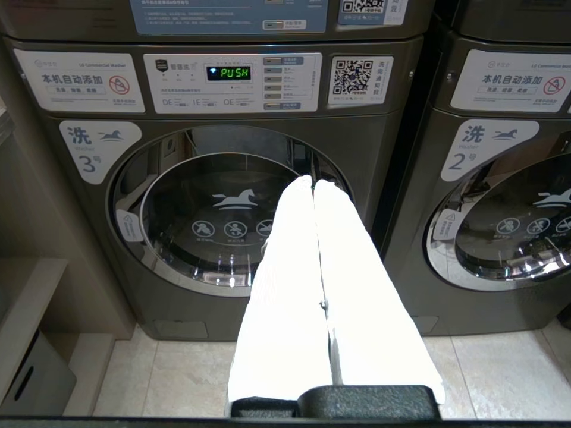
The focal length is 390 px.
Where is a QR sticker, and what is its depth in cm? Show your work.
Location: (360, 72)
Opposite edges: (331, 80), (388, 80)
Size in the image = 388 - 331 = 57 px
Physical size ≈ 9.9 cm
Distance from the camera = focal length · physical size / size in the image = 390 · 9.9 / 57 = 67.7 cm
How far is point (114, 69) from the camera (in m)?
0.62
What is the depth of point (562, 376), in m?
1.26
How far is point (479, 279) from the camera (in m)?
1.07
